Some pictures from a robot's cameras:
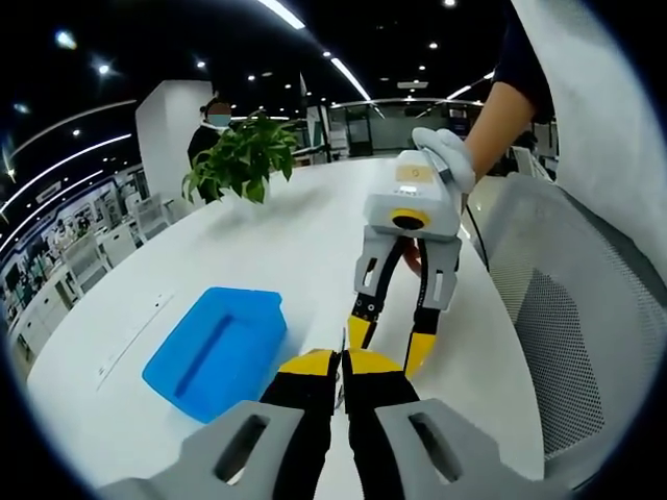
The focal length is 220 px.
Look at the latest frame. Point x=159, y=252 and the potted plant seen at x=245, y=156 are 0.45 metres apart.
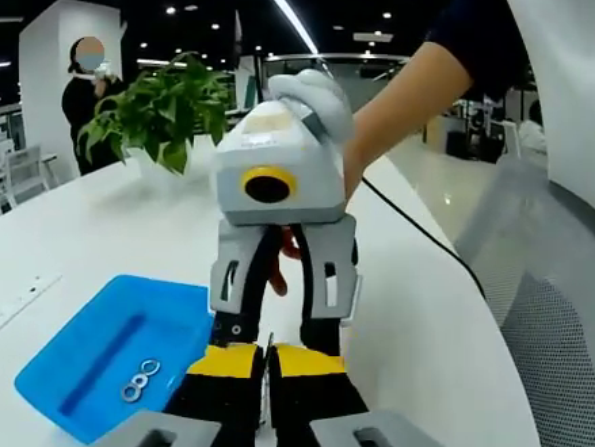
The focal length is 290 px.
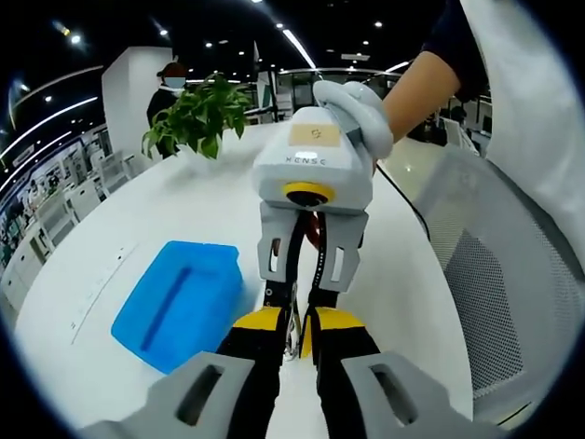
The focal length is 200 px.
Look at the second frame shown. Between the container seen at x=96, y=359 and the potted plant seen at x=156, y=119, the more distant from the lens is the potted plant.
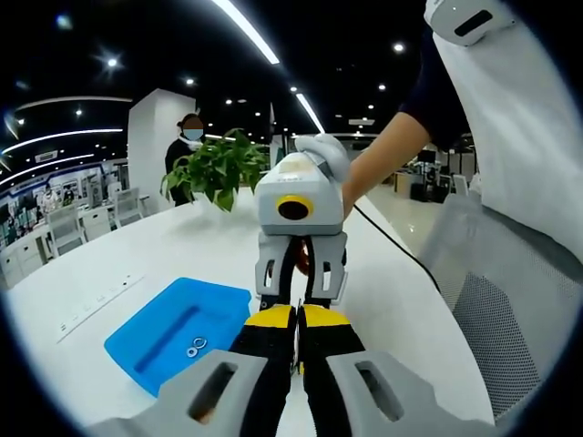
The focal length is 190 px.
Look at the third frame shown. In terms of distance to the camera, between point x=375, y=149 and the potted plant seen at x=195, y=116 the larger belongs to the potted plant seen at x=195, y=116.
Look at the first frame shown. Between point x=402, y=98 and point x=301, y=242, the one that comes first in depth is point x=301, y=242.
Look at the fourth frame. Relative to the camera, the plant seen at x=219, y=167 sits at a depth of 0.53 metres.
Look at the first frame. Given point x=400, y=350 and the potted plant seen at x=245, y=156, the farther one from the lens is the potted plant seen at x=245, y=156.
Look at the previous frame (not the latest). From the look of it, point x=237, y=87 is 0.55 metres from the camera.
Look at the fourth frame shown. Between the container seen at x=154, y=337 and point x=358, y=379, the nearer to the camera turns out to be point x=358, y=379.
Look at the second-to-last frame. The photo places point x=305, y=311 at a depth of 0.21 metres.
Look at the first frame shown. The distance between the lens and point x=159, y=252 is 0.57 metres.
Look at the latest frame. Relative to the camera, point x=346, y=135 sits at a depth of 5.42 metres.
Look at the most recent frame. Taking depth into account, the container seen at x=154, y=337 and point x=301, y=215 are 0.24 metres apart.
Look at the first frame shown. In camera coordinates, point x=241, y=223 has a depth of 0.66 metres.
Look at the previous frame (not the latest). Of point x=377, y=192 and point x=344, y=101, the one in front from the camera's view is point x=344, y=101.
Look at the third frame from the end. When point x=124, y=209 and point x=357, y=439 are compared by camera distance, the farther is point x=124, y=209.
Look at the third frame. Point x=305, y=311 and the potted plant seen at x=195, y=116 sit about 0.55 metres from each other.
